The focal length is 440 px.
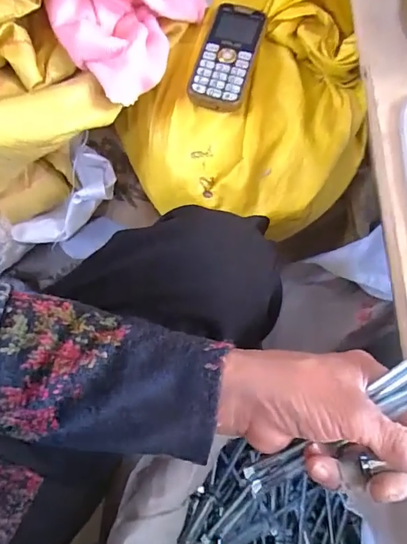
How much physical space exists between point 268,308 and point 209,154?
6.84 inches

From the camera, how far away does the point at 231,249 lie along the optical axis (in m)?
0.369

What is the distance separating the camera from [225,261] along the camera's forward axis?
364mm

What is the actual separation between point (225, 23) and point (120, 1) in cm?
11.0

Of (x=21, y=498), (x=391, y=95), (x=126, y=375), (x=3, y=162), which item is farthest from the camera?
(x=3, y=162)

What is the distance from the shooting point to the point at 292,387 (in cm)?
26.0

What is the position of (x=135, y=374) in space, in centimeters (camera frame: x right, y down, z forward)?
(-4.2, 6.3, 28.0)

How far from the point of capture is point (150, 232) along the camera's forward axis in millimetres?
358

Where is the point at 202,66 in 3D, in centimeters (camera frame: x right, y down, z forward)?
(-0.1, -21.3, 45.0)

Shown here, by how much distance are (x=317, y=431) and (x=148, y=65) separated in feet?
1.149

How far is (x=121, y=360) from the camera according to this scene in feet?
0.938

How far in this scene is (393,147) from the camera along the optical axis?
14.65 inches

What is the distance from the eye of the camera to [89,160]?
52.7cm

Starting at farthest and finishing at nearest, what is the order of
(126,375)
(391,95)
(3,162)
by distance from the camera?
1. (3,162)
2. (391,95)
3. (126,375)

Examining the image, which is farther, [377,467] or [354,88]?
[354,88]

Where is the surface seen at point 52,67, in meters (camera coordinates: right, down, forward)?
(-0.155, -0.210, 0.445)

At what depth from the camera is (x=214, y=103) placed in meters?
0.446

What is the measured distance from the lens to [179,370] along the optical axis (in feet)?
0.907

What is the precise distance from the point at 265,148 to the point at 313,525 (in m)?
0.398

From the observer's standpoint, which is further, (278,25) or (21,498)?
(278,25)

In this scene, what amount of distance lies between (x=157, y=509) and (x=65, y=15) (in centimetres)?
45.1

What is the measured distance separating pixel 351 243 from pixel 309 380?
0.309 metres

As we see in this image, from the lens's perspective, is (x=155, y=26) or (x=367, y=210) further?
(x=367, y=210)
